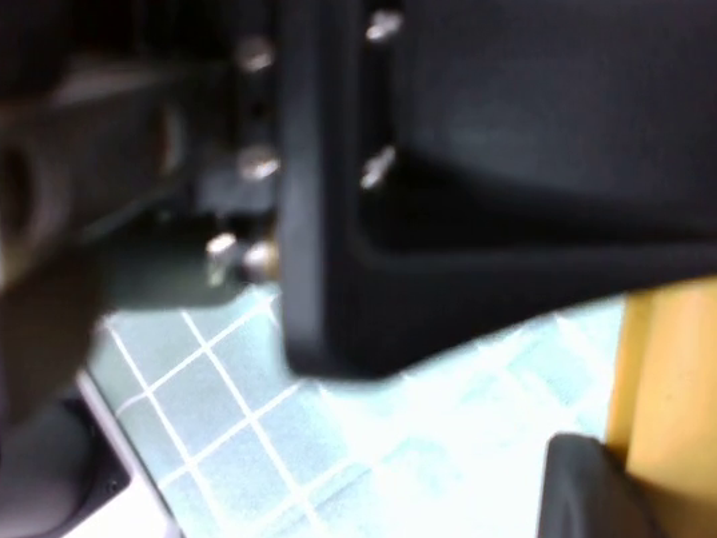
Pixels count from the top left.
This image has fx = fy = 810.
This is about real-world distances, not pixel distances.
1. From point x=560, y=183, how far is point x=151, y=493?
39.9 cm.
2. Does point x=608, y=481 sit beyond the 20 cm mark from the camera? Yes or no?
No.
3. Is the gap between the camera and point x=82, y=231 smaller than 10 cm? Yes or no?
Yes.
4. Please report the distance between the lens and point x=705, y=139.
7.0 cm.
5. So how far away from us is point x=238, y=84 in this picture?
7.7 cm.
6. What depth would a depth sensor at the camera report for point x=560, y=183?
7.3 cm.
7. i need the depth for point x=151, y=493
42.9 cm.
